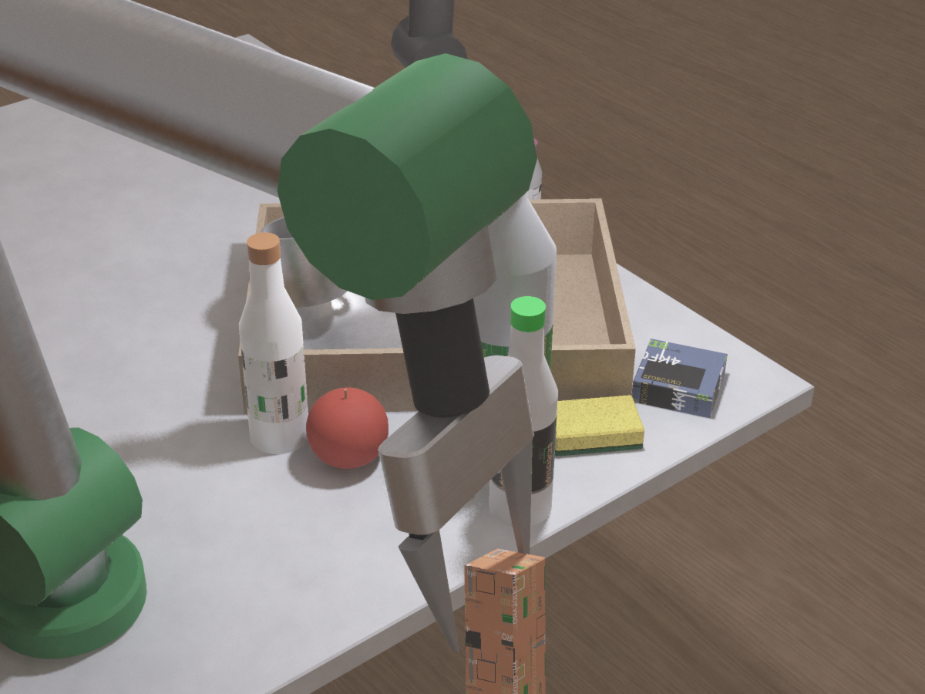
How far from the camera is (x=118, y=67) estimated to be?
87.9 cm

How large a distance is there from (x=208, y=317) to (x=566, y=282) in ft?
1.355

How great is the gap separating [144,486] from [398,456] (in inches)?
24.87

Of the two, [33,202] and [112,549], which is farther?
[33,202]

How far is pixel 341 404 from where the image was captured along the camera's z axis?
4.637 ft

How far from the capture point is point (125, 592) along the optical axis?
4.145ft

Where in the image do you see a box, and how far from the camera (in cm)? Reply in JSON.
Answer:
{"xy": [679, 378], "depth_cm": 152.6}

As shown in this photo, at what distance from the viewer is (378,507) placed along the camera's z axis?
1404 mm

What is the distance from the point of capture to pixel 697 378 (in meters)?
1.526

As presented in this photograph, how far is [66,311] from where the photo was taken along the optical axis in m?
1.666

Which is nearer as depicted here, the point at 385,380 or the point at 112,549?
the point at 112,549

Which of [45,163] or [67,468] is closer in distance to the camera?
[67,468]

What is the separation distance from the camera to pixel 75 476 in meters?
1.207

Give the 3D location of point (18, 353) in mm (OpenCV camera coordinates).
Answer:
(-344, 5, 1141)

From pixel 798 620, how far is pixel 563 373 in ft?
2.968

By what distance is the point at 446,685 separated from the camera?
6.919 ft

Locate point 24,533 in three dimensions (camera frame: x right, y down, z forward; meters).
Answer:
(-0.347, 0.148, 1.165)

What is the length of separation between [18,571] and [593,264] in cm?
80.4

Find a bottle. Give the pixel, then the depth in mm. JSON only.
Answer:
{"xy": [272, 354], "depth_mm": 1395}
